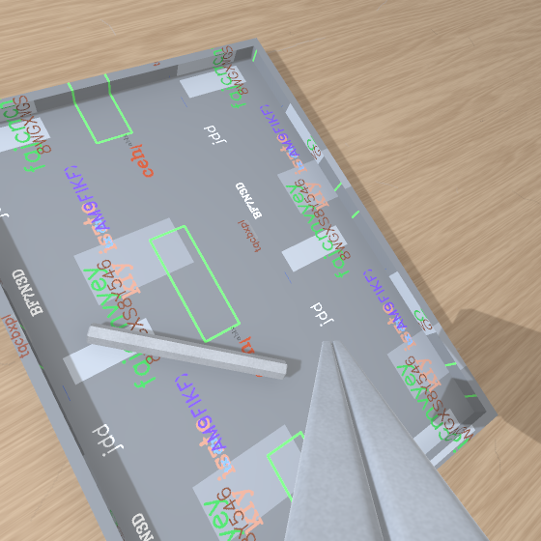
[request] I need to line up with the driver bit @ (185, 351). How far sideways?
A: left 5.2 centimetres
B: right 5.2 centimetres
[reply] A
[request] right of the claw: the tray @ (209, 259)?
A: Yes
B: No
[reply] B
[request] how to center the jaws on the spot at pixel (80, 201)? left or right, up or down, how much
A: left 10.3 centimetres; up 2.0 centimetres
B: right 10.3 centimetres; up 2.0 centimetres
[reply] A
[request] How far forward, along the gripper's axis, is the driver bit @ (185, 351) from the tips of the jaws?
A: 7.1 centimetres
B: 5.0 centimetres
[reply] B
